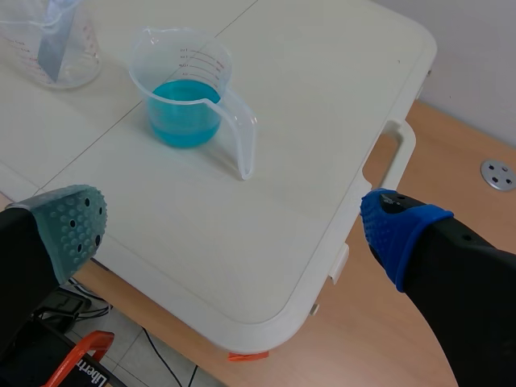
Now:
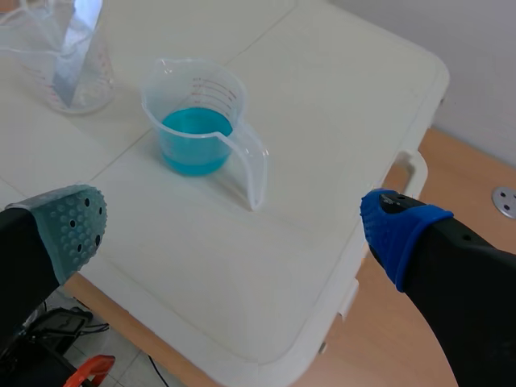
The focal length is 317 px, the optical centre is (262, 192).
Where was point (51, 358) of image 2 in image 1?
[50, 334]
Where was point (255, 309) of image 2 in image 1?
[249, 273]
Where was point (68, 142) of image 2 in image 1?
[57, 117]
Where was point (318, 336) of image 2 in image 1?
[309, 297]
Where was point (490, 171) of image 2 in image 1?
[478, 145]
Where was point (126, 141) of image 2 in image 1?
[115, 115]
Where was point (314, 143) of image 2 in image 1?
[303, 114]
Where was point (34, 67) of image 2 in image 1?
[16, 38]
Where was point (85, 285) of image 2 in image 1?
hidden
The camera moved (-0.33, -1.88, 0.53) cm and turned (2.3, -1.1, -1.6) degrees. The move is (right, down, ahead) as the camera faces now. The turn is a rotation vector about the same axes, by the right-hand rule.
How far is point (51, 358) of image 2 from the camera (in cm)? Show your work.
Same point in image 1: (50, 334)
Lens distortion: small
With the camera's turn undone = (50, 334) rotated by (-2.3, 1.1, 1.6) degrees = (51, 342)
Parallax in y = 342 - 358 = -16 px
Pixels from centre = 342 - 192 = 150 px
Depth = (focal length * move down - pixels from centre * move ahead) / parallax = (317 * (-1.88) - 150 * 0.53) / (-16) = (-595.96 - 79.5) / (-16) = -675.46 / (-16) = 42.2 cm
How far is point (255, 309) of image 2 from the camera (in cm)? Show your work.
Same point in image 1: (249, 273)
Lens distortion: small
With the camera's turn undone = (249, 273) rotated by (-2.3, 1.1, 1.6) degrees = (253, 286)
Parallax in y = 286 - 309 = -23 px
Pixels from centre = 286 - 192 = 94 px
Depth = (focal length * move down - pixels from centre * move ahead) / parallax = (317 * (-1.88) - 94 * 0.53) / (-23) = (-595.96 - 49.82) / (-23) = -645.78 / (-23) = 28.1 cm
